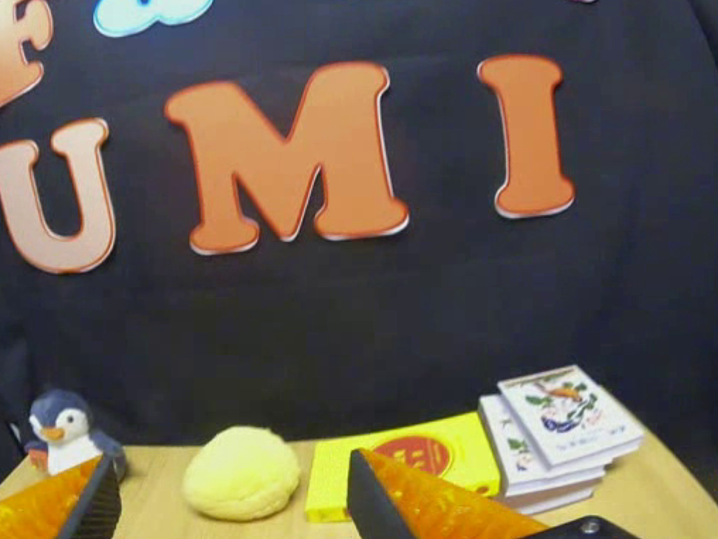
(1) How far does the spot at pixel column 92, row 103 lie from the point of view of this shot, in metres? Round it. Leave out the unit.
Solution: 0.70
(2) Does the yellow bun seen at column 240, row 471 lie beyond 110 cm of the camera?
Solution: no
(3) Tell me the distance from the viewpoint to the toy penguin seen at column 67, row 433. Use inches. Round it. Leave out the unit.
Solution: 22
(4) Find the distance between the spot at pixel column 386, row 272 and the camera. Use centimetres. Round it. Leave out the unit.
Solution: 78
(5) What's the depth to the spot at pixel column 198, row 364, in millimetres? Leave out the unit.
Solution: 820
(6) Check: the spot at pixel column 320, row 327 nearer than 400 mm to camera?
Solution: no
